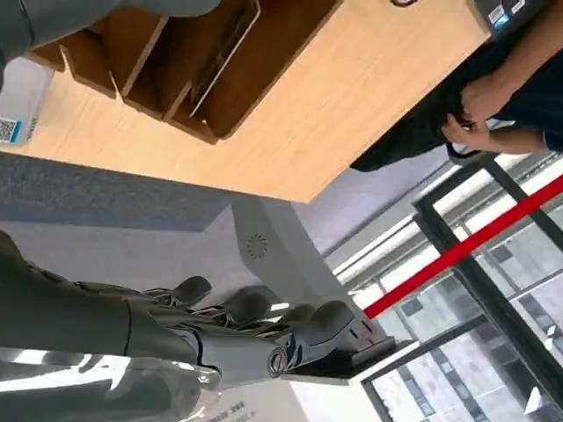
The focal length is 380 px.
I need the actual distance from the point at [141, 143] to the point at [209, 120], not the on-screen one. In cm, please. -> About 18.3 centimeters.
I need the actual distance from the point at [358, 44] to the point at [559, 389], not the on-screen one. In cm, please. -> About 263.9 centimeters.
I need the actual distance from the point at [14, 82] to the point at [444, 62], not the on-screen one. In cm, please. -> About 48.0 centimeters.
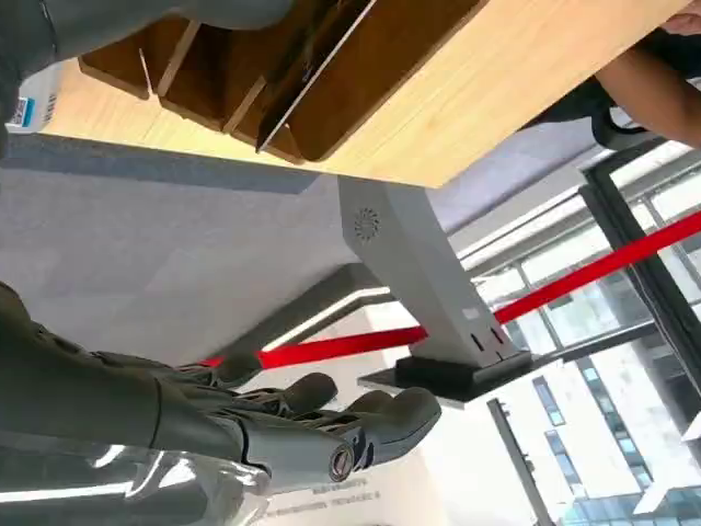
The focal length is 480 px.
I need the actual distance from the point at [459, 330] to the point at [22, 155], not the on-screen one. In cm, please. -> About 140.0 centimeters.
I need the actual distance from the point at [424, 378] to the point at [144, 206], not the on-screen one. In cm, please. -> About 133.9 centimeters.
I need the actual distance from the point at [678, 203] to the point at [152, 203], not the on-screen one. In cm, please. -> About 312.8 centimeters.
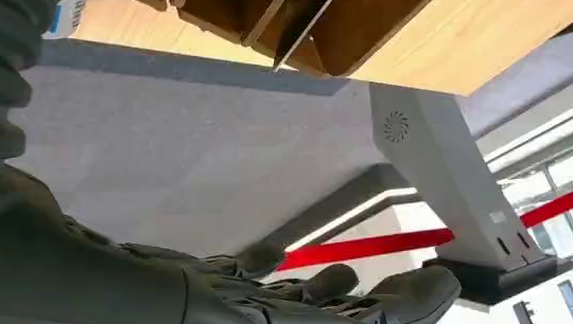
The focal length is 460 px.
I need the actual distance from the point at [88, 86] to the point at [328, 48], not the on-screen one. In cm, please. -> About 174.0 centimeters.
I need the actual distance from the point at [198, 15] to the point at [228, 18], not the on-screen one. In cm, please. -> About 1.0 centimeters.
I need the actual distance from the point at [428, 36] to the point at [449, 258], not the on-screen one. In cm, please. -> About 82.9 centimeters.
